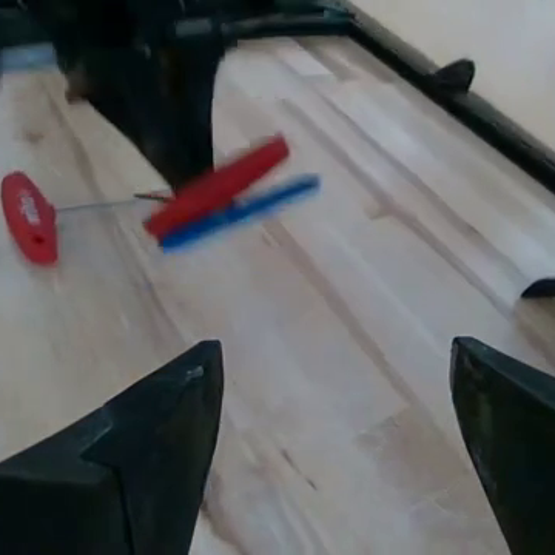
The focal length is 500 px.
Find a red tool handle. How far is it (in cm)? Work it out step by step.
Location: (208, 195)
Edges: (145, 228), (287, 151)
Size in pixels = sqrt((287 - 145)**2 + (228 - 151)**2) = 162 px
Actual size ~ 7.2 cm
Distance from the camera = focal length * actual size / size in pixels = 500 * 7.2 / 162 = 22.2 cm
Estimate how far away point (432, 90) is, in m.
0.595
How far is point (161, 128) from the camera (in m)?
0.228
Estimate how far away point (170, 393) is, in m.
0.077
